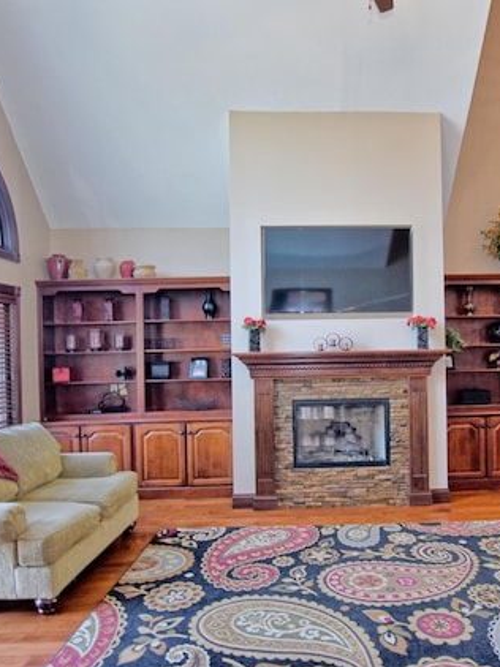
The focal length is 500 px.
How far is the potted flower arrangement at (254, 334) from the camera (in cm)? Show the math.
Opposite edges: (254, 317), (254, 352)
Real size ≈ 31.7 cm
Size in pixels = 352 − 317 = 35 px
Depth = focal length × real size / size in pixels = 500 × 31.7 / 35 = 452.9 cm
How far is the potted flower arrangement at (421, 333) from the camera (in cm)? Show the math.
Opposite edges: (421, 314), (421, 349)
Real size ≈ 32.6 cm
Size in pixels = 349 − 314 = 35 px
Depth = focal length × real size / size in pixels = 500 × 32.6 / 35 = 465.7 cm
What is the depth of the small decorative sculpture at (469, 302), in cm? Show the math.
Opposite edges: (466, 286), (469, 316)
Real size ≈ 33.0 cm
Size in pixels = √((469 − 466)² + (316 − 286)²) = 30 px
Depth = focal length × real size / size in pixels = 500 × 33.0 / 30 = 550.0 cm
